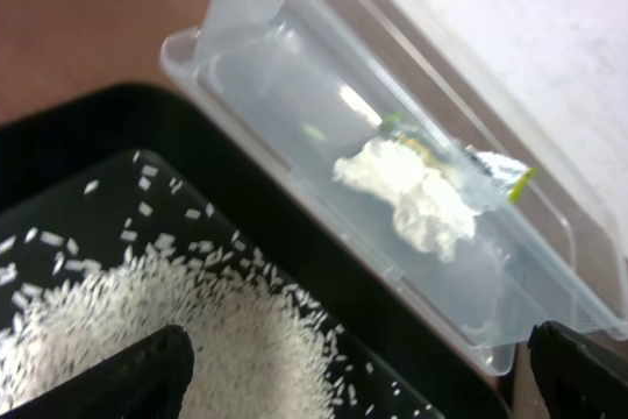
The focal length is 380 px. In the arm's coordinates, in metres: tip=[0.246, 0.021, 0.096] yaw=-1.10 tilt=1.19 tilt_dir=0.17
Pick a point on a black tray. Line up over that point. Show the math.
Black tray: at (131, 116)
Where the gripper would land: (211, 400)
Error right in the picture ≈ -0.074 m
Error up in the picture ≈ 0.116 m
Picture right, in the arm's axes = (cos(yaw), sin(yaw)) = (cos(-1.10), sin(-1.10)) = (0.454, -0.891)
Picture up, in the arm's axes = (-sin(yaw), cos(yaw)) = (0.891, 0.454)
Move = error right × picture right + error up × picture up = -0.074 × (0.454, -0.891) + 0.116 × (0.891, 0.454) = (0.070, 0.119) m
Target = tip + move = (0.246, 0.021) + (0.070, 0.119) = (0.316, 0.140) m
Length of the move = √(0.070² + 0.119²) = 0.138 m
Already lined up (within 0.02 m)? 0.138 ≥ 0.02, so no
